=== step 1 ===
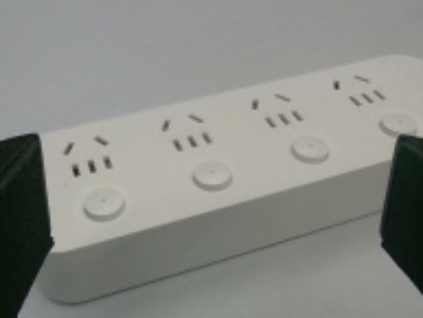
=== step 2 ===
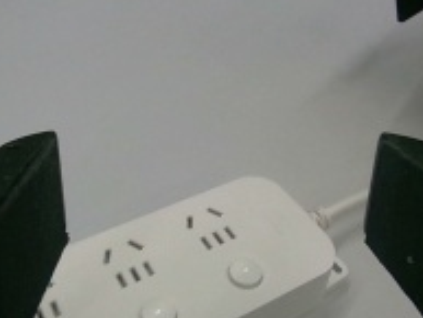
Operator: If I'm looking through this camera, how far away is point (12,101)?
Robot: 13.5 inches.
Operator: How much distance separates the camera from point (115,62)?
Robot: 15.3 inches.
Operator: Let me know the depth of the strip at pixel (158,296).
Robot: 7.6 inches.
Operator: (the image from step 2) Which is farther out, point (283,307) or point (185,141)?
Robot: Point (185,141).
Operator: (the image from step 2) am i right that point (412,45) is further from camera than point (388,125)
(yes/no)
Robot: Yes.
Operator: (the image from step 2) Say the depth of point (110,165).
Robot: 11.6 inches.
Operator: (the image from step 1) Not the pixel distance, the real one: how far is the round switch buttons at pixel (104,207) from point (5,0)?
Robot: 11.6 inches.
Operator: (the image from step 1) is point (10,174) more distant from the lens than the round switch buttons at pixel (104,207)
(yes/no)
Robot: No.
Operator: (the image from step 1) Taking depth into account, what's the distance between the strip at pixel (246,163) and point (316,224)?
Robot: 1.6 inches.
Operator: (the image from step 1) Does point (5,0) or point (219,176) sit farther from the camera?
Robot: Point (5,0).
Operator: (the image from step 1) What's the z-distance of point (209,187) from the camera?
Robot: 7.0 inches.
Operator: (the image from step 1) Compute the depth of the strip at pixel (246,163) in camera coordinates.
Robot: 7.5 inches.
